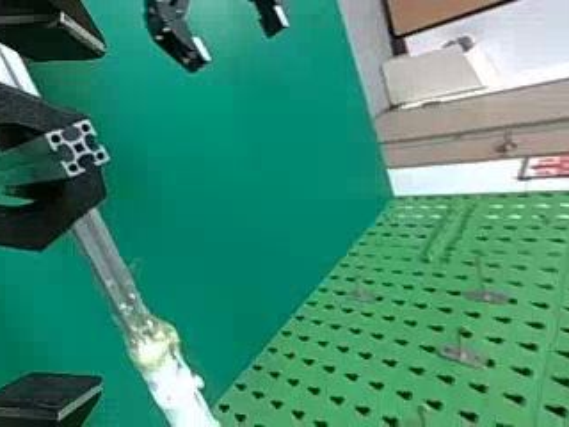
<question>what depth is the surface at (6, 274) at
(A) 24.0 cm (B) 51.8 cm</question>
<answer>B</answer>
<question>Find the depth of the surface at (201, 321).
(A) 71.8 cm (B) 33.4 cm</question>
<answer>A</answer>
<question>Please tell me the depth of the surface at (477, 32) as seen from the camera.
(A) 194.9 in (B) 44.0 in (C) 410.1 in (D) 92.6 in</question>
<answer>D</answer>
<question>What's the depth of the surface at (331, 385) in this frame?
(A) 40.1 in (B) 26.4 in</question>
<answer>B</answer>
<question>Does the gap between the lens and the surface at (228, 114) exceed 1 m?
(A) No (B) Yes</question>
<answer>A</answer>
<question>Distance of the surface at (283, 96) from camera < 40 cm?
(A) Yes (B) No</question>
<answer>B</answer>
